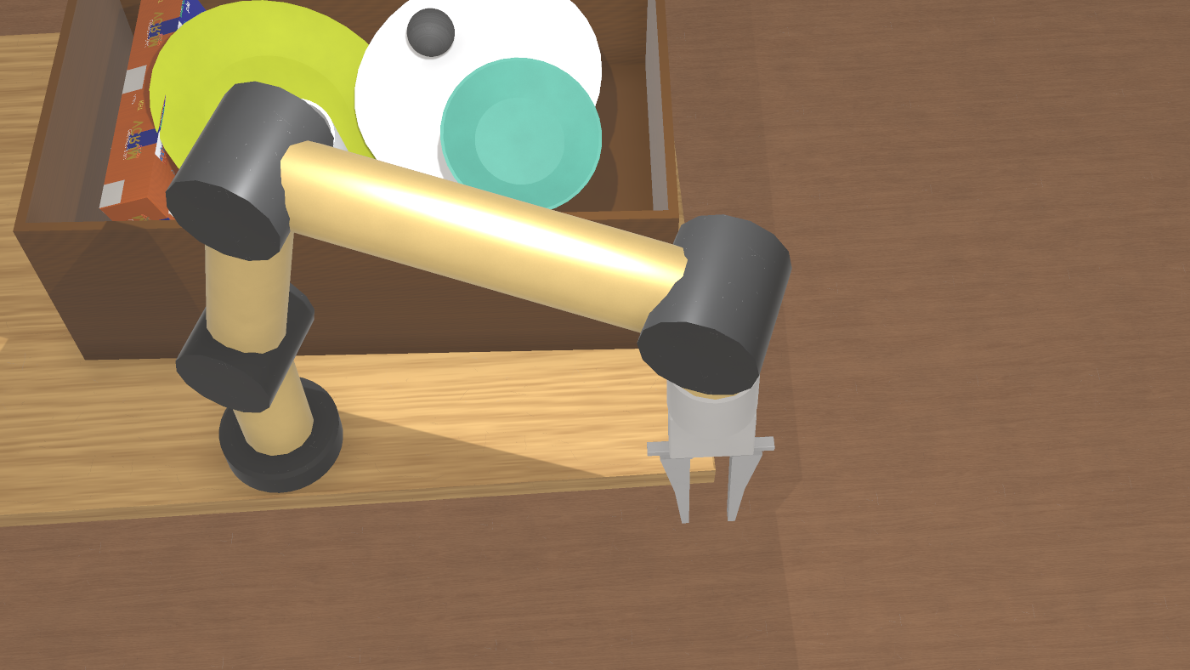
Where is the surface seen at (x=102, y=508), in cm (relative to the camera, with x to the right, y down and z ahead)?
(-47.5, 16.7, 142.2)

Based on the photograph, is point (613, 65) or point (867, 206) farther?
point (867, 206)

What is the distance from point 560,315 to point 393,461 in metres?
0.218

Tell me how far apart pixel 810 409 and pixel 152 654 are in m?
1.154

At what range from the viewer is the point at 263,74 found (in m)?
1.494

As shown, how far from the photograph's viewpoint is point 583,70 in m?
1.487

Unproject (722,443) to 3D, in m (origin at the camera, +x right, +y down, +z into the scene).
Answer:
(0.102, 0.087, 1.180)

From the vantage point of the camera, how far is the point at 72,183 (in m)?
1.458

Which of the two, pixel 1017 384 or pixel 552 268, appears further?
pixel 1017 384

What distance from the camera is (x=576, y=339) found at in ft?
4.917

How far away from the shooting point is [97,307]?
1.431m

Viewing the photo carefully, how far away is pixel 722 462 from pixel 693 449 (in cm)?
131.9

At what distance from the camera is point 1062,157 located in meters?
2.847

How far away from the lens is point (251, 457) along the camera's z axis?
1.410 metres

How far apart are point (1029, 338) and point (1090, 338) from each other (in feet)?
0.352

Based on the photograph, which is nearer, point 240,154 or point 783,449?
point 240,154

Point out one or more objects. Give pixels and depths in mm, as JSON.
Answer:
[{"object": "plate", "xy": [522, 132], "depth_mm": 1445}]

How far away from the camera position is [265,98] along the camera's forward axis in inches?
41.54
